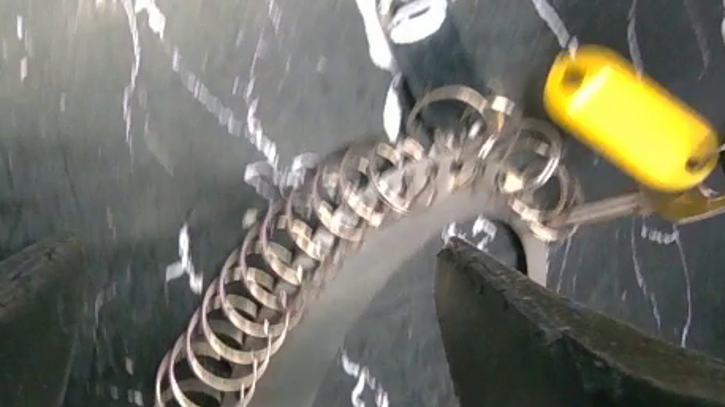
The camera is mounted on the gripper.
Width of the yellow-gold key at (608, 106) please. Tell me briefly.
Maybe 0.9 inches.

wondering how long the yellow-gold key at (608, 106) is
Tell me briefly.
Best guess, 1.9 inches.

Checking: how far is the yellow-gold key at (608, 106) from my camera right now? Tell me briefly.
It's 7.2 inches away.

